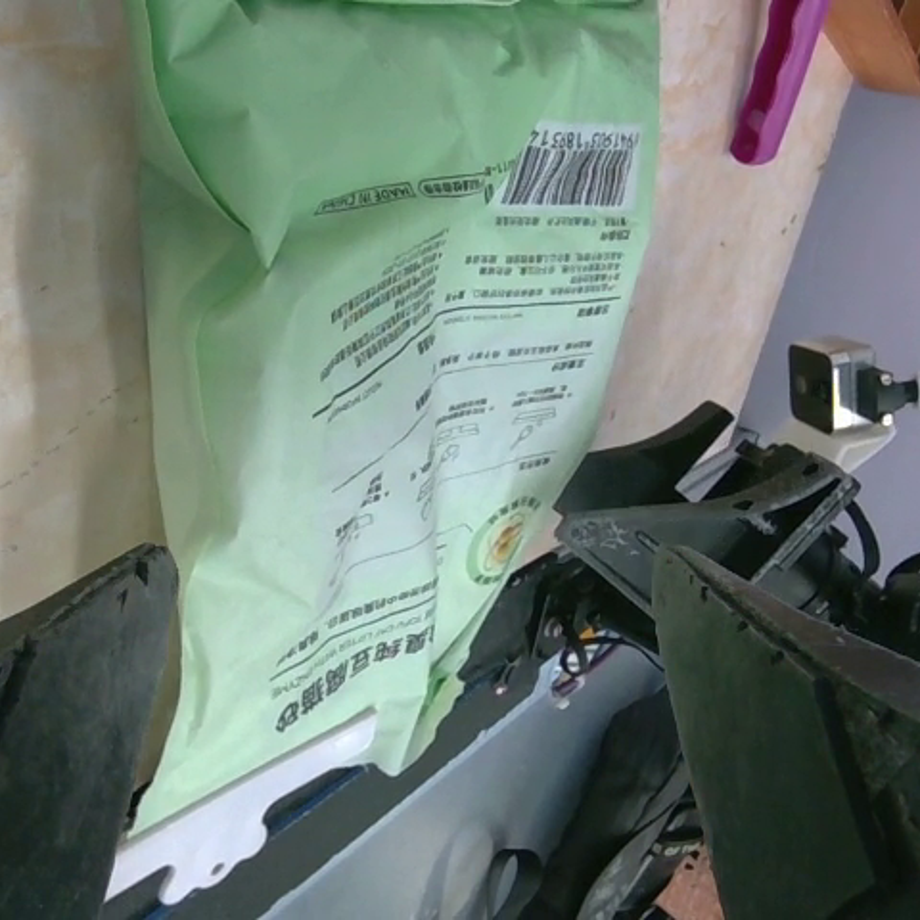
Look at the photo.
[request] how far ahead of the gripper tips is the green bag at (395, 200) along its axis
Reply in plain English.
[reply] Only counting the approach direction, the green bag at (395, 200) is forward of the fingertip plane by 10.7cm.
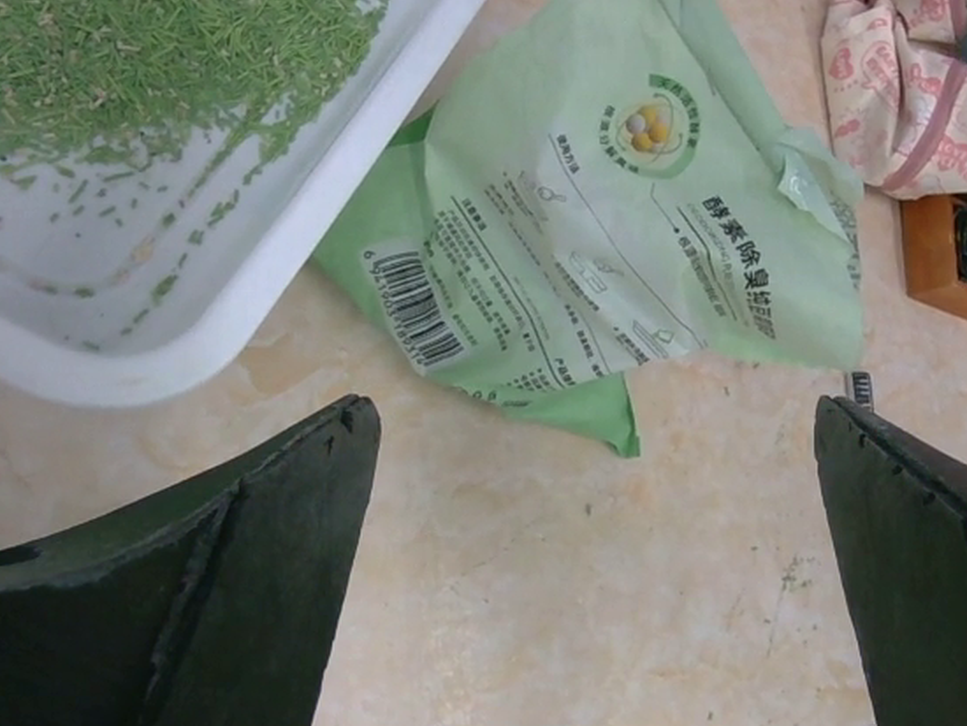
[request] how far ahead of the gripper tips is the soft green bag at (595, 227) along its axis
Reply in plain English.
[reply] Only counting the approach direction, the soft green bag at (595, 227) is forward of the fingertip plane by 17.1cm.
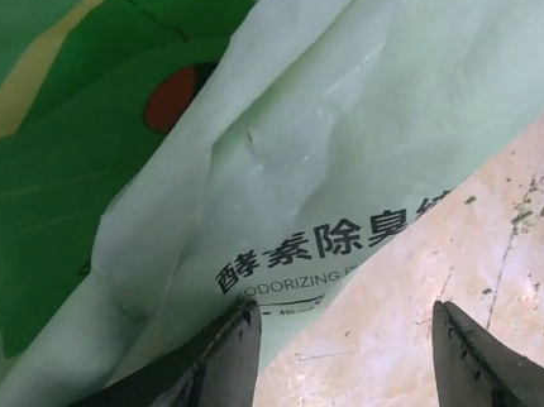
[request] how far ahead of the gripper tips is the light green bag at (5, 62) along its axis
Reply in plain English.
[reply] Only counting the approach direction, the light green bag at (5, 62) is forward of the fingertip plane by 2.1cm.
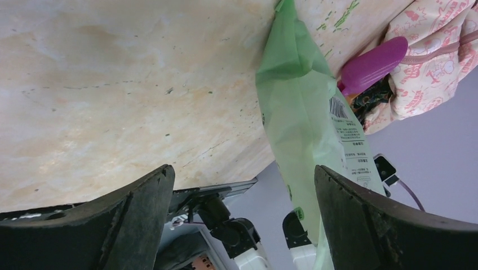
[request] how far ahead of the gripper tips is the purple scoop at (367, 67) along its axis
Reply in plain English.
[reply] Only counting the approach direction, the purple scoop at (367, 67) is forward of the fingertip plane by 28.0cm.
